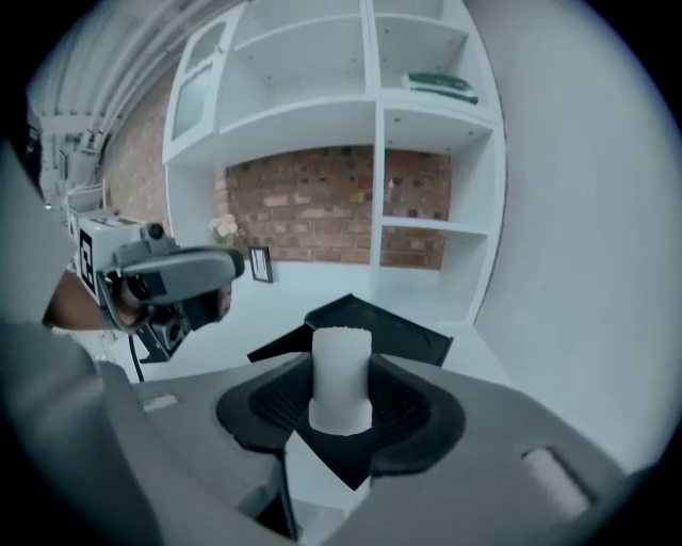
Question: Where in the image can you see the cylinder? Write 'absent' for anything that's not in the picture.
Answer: (341, 347)

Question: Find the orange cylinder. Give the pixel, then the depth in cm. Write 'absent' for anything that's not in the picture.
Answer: absent

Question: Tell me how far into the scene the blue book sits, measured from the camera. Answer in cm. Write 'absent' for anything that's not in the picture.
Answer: absent

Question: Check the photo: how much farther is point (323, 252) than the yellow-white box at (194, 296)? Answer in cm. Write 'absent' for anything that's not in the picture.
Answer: absent

